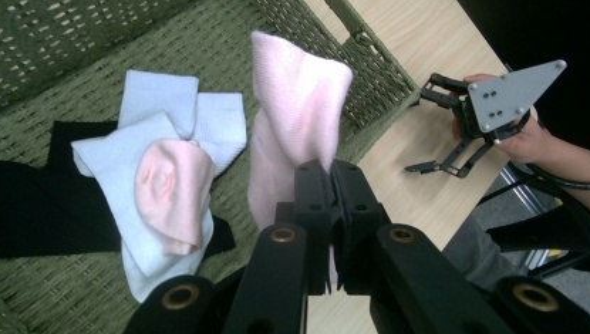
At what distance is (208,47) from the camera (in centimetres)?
35.1

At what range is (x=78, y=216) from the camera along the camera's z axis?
0.864 ft

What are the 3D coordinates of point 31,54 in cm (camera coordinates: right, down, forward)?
(-22.3, -9.5, 26.1)

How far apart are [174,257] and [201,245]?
2.5 cm

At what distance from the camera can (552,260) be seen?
4.339ft

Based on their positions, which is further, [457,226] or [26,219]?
[457,226]

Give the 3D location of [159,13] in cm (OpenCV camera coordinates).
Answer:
(-14.7, -16.7, 33.4)

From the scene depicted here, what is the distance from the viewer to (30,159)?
275mm

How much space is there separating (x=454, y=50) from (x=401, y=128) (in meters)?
0.187

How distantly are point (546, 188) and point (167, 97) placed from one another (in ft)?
5.434

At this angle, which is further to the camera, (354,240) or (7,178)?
(7,178)

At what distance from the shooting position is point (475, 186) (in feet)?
1.482

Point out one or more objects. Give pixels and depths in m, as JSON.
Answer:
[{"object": "basket", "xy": [59, 39], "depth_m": 0.267}, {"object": "black sock", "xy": [37, 209], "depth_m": 0.257}, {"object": "pink sock", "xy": [296, 117], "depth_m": 0.119}]

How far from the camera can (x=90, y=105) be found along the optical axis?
0.299 metres

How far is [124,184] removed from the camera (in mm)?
273

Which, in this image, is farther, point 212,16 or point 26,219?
point 212,16

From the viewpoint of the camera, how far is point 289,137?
0.121 meters

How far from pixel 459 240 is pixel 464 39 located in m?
0.333
